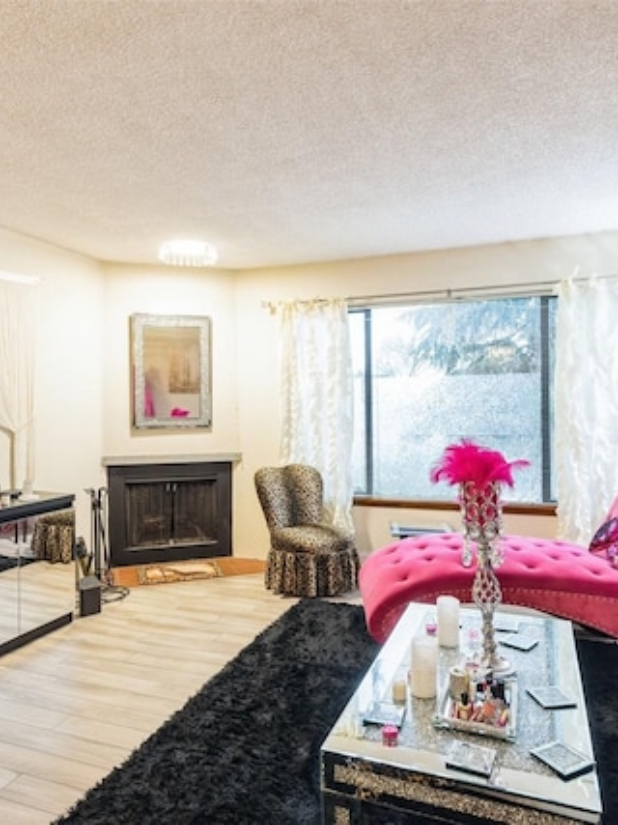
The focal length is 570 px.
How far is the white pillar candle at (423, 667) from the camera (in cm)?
180.8
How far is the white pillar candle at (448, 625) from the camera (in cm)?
218.8
